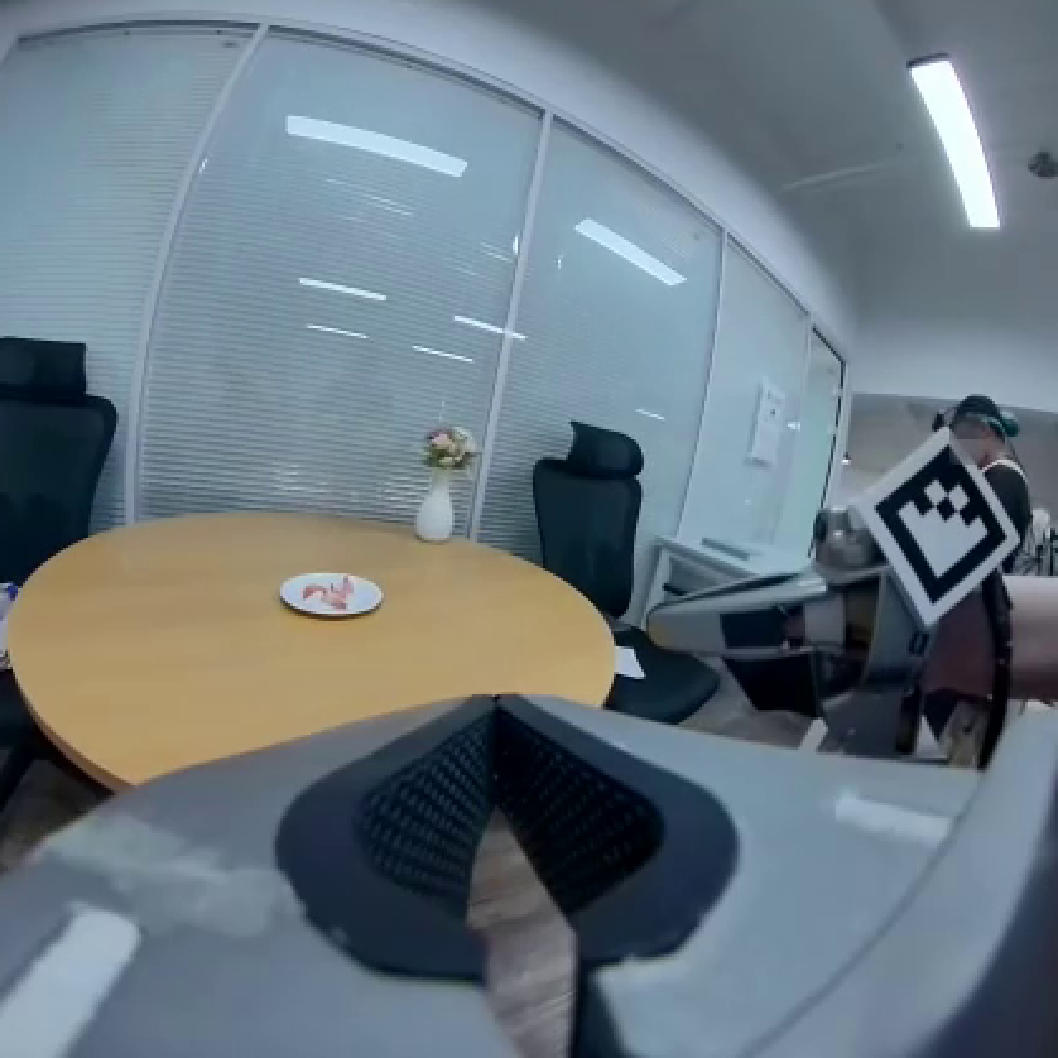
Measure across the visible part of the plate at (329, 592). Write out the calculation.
Physical size ~ 15.1 cm
Opposite edges: (281, 595), (382, 595)
Size in the image = 382 - 281 = 101 px
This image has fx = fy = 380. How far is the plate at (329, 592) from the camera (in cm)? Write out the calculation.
Distance from the camera = focal length * physical size / size in the image = 380 * 15.1 / 101 = 56.8 cm
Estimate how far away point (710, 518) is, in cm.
178.1
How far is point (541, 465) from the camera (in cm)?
117.1
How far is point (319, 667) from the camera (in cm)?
37.8
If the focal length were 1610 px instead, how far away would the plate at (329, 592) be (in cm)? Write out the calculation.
Distance from the camera = focal length * physical size / size in the image = 1610 * 15.1 / 101 = 240.7 cm
